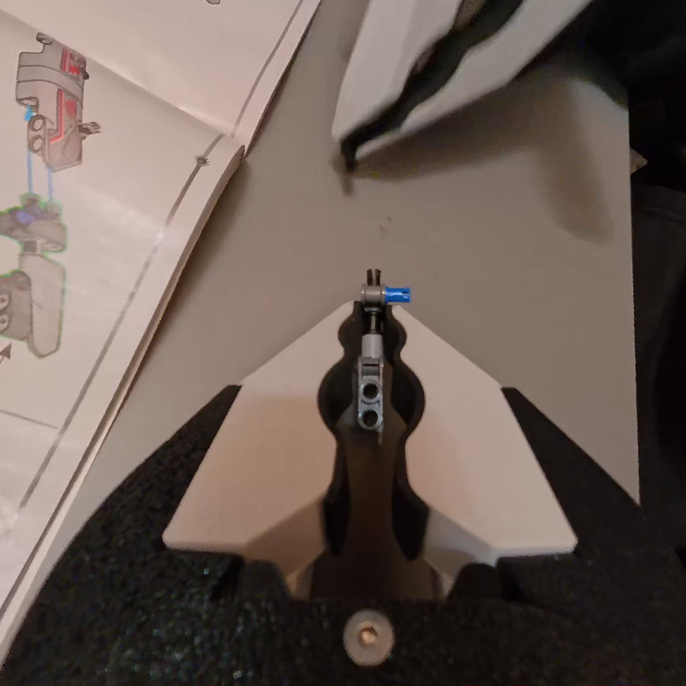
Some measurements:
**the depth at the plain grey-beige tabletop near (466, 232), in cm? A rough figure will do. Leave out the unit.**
19

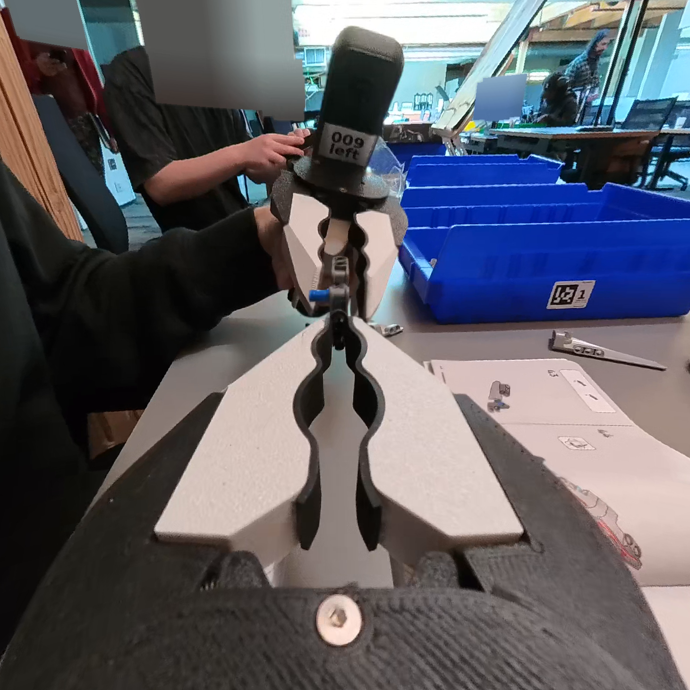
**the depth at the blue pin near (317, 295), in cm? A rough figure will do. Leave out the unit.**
15

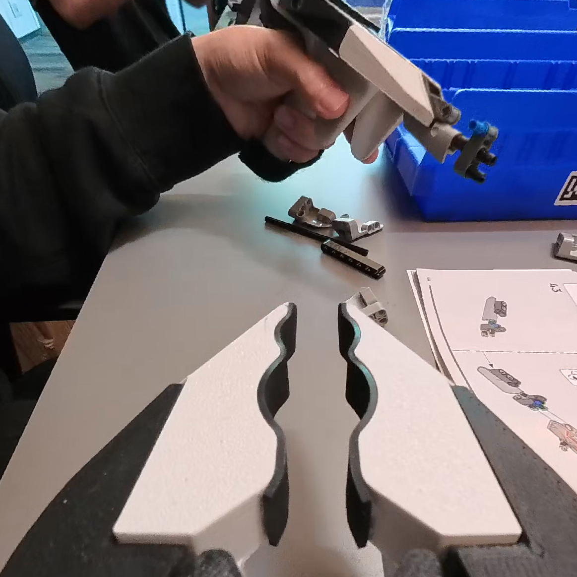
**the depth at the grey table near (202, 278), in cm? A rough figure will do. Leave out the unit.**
29

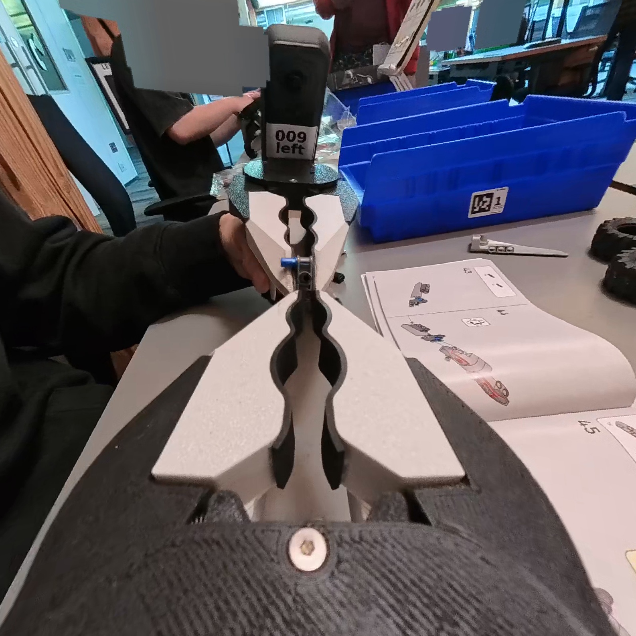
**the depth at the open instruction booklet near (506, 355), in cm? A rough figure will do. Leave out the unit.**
20

